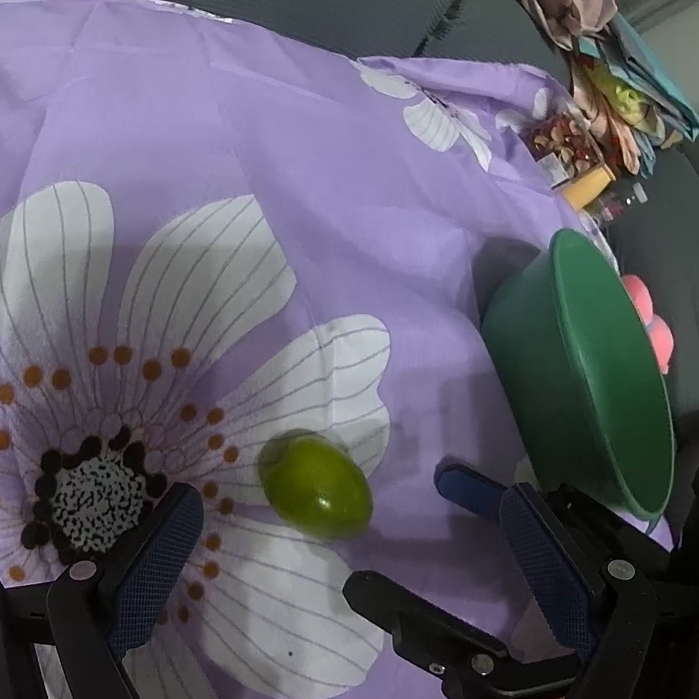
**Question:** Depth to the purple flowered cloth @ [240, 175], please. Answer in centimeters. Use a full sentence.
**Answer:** The purple flowered cloth @ [240, 175] appears at a camera distance of 16.7 cm.

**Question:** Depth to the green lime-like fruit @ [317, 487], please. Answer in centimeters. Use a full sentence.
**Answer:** The green lime-like fruit @ [317, 487] appears at a camera distance of 12.9 cm.

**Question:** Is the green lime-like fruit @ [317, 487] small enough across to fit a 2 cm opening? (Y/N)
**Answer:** N

